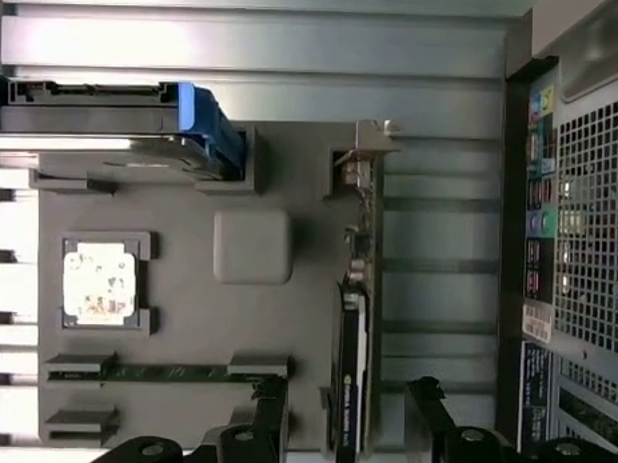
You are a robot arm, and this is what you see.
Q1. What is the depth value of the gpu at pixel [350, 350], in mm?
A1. 258 mm

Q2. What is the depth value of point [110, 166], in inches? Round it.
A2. 9 in

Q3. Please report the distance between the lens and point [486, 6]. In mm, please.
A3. 337 mm

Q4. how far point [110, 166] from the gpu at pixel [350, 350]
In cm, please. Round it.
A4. 14 cm

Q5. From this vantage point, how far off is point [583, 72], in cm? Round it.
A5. 27 cm

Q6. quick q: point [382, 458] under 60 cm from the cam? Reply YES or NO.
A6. YES

